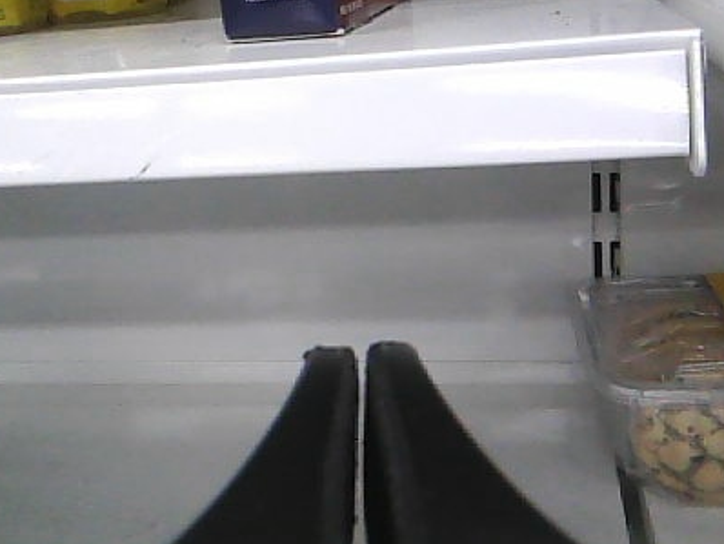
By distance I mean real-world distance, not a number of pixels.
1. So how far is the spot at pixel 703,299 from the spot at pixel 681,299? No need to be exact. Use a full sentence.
The spot at pixel 703,299 and the spot at pixel 681,299 are 13 mm apart.
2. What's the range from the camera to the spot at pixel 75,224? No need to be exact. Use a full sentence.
Relative to the camera, the spot at pixel 75,224 sits at a depth of 689 mm.
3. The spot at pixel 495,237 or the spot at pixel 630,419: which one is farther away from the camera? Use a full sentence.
Of the spot at pixel 495,237 and the spot at pixel 630,419, the camera is farther from the spot at pixel 495,237.
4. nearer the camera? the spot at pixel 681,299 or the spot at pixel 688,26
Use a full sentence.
In this photo, of the spot at pixel 681,299 and the spot at pixel 688,26, the one closer to the camera is the spot at pixel 688,26.
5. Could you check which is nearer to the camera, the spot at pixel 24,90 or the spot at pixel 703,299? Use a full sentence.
Looking at the spot at pixel 24,90 and the spot at pixel 703,299, what sits nearer the lens is the spot at pixel 24,90.
